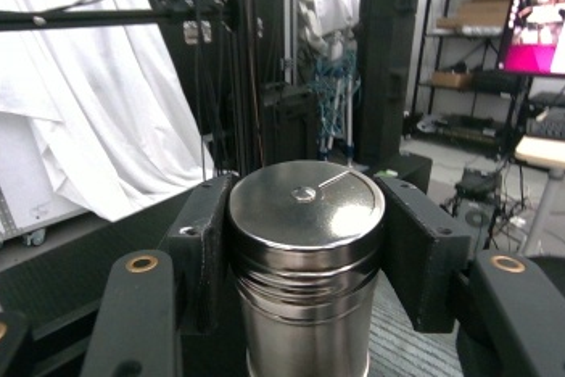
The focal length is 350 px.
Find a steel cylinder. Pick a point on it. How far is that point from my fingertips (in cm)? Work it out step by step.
Where the fingertips would meet: pixel (297, 203), depth ≈ 11.2 cm
Steel cylinder: pixel (306, 205), depth ≈ 7.6 cm
Ahead = object depth - fingertip depth = 7.6 - 11.2 = -3.6 cm
Right of the fingertips ≈ -0.1 cm
Down from the fingertips ≈ -0.2 cm
Total distance = sqrt(ahead^2 + right^2 + down^2) = sqrt((-3.6)^2 + (-0.1)^2 + (-0.2)^2) = 3.6 cm
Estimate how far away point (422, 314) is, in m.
0.073
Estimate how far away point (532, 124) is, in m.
1.154
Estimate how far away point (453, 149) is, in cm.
271.2
